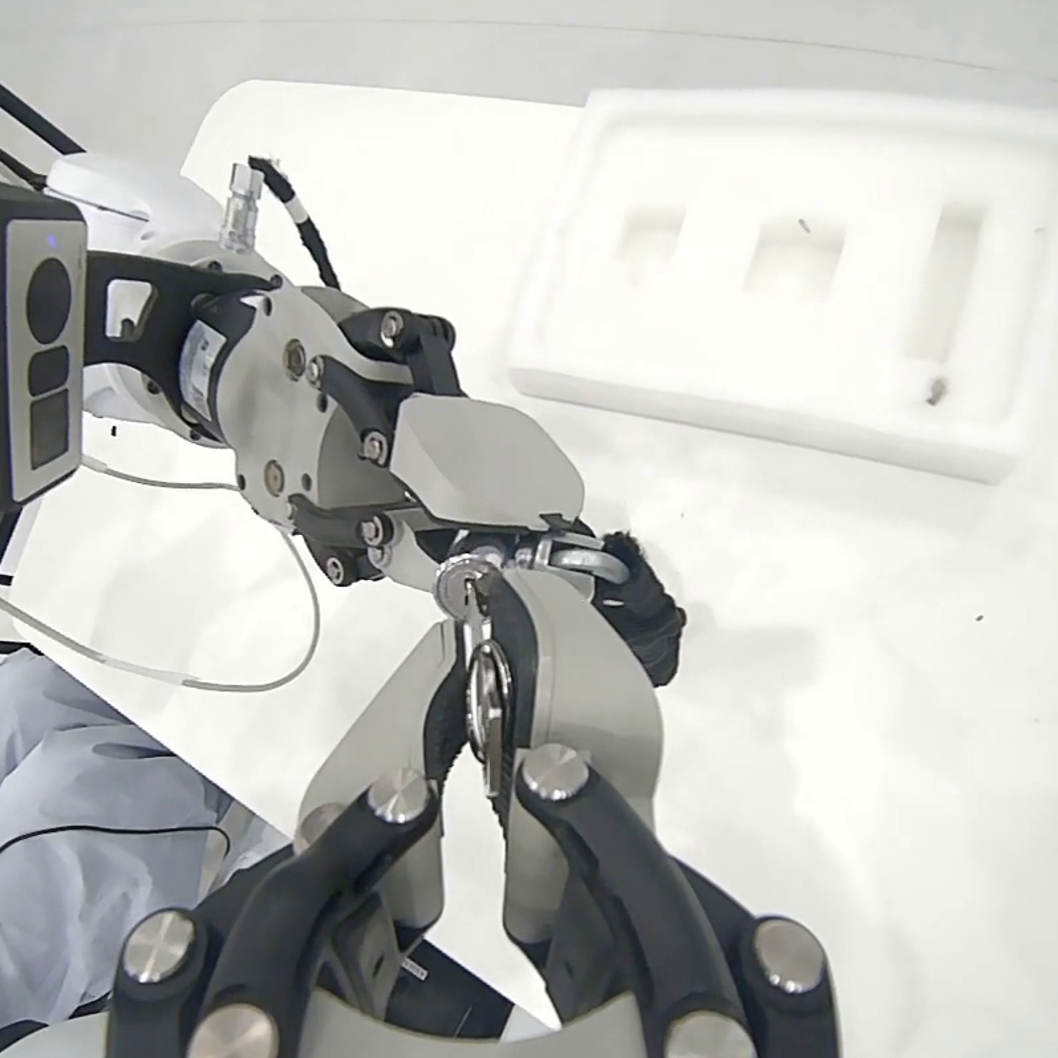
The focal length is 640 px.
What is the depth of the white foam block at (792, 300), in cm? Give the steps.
Physical span ≈ 21.0 cm
Edges: (766, 437), (832, 93)
Span in the image = √((832 - 766)² + (437 - 93)²) = 350 px
Depth = focal length × physical span / span in the image = 640 × 21.0 / 350 = 38.4 cm
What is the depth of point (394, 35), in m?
1.260
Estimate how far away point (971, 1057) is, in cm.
31.9
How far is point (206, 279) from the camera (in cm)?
21.4
